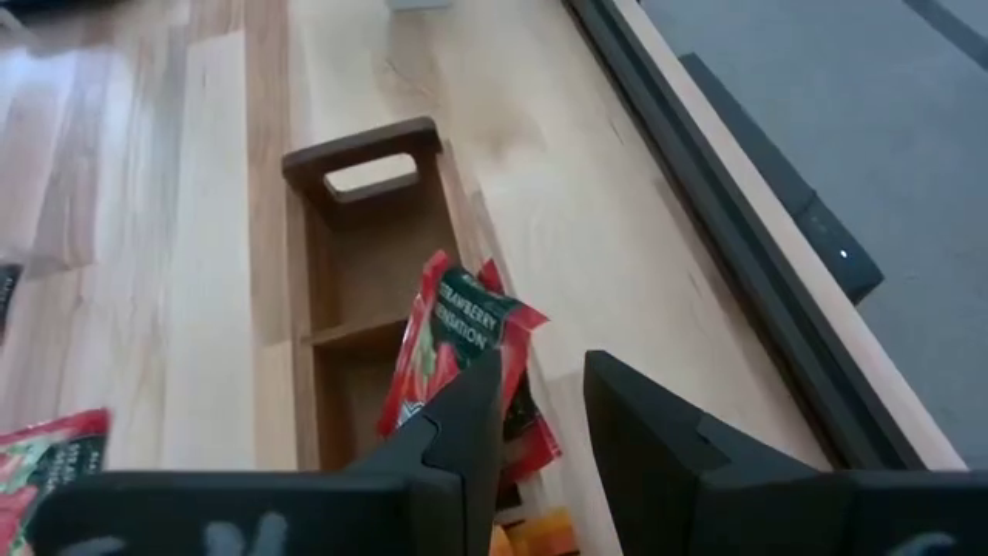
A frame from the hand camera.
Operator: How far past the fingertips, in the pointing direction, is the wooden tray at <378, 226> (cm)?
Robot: Approximately 15.6 centimetres.
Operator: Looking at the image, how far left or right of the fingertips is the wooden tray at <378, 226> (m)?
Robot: Should be 0.071 metres left.
